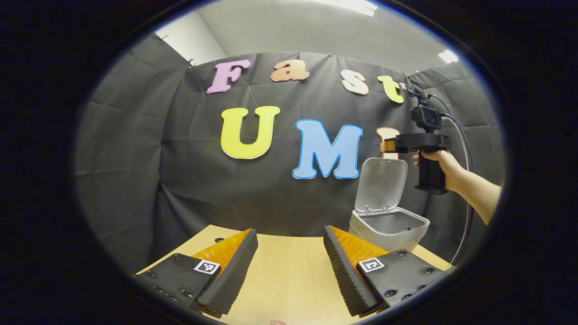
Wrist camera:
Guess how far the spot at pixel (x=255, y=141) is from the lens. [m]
approx. 0.769 m

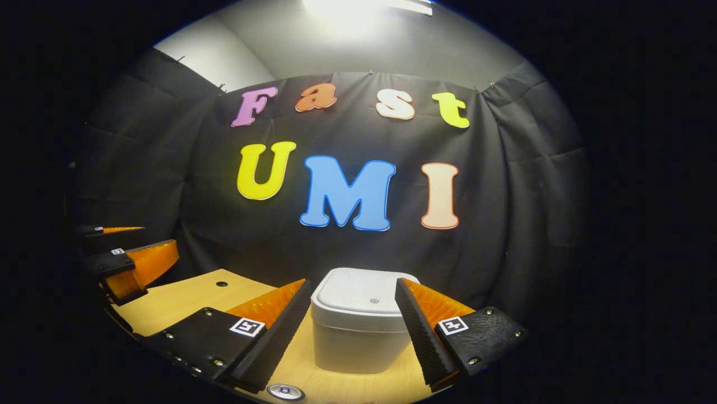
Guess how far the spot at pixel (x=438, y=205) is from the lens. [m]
approx. 0.640 m

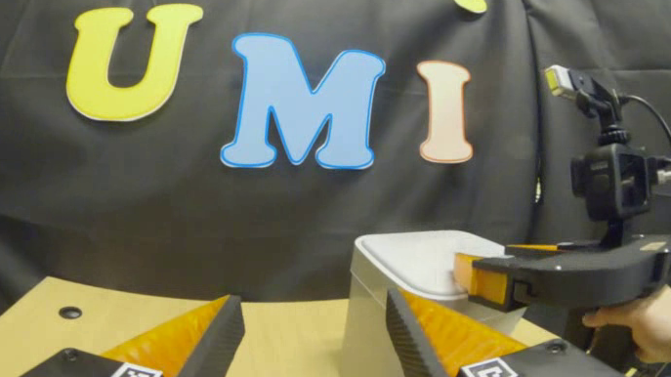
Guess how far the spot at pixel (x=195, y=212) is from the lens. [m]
approx. 0.676 m

